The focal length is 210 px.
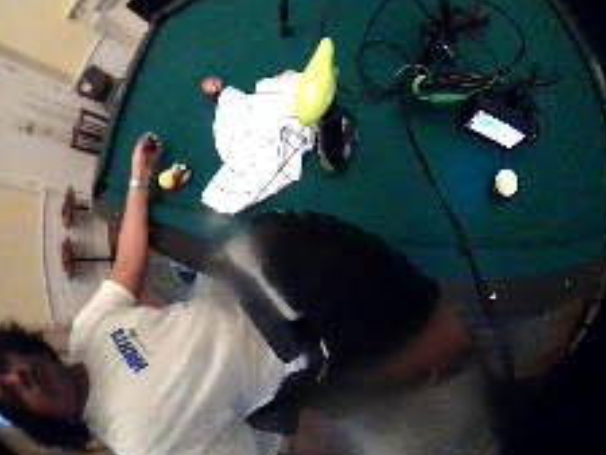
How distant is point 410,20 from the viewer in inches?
12.34

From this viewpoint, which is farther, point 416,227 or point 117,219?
point 117,219

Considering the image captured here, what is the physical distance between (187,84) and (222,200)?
0.463m

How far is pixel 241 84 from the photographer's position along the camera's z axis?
0.460 metres

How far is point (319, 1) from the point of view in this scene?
1.223 ft

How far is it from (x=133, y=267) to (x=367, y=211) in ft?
2.092

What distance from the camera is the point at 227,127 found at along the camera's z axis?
458 mm

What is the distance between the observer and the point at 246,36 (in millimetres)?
445

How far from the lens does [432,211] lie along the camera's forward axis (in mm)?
363

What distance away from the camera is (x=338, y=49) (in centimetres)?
37.9

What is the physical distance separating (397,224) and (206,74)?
0.690 metres

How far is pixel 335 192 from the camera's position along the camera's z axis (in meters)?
0.417

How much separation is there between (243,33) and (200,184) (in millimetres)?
504

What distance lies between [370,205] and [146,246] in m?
0.621

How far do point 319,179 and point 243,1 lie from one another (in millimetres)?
736

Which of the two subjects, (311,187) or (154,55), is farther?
(154,55)

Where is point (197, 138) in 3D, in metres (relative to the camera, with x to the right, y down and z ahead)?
(-0.301, -0.249, 0.513)

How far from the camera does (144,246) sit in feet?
1.715

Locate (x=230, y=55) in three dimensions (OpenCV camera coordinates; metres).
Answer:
(-0.211, -0.518, 0.465)

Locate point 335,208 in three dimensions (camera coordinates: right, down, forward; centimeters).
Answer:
(6.5, -3.6, 42.1)

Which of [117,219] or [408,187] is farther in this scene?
[117,219]
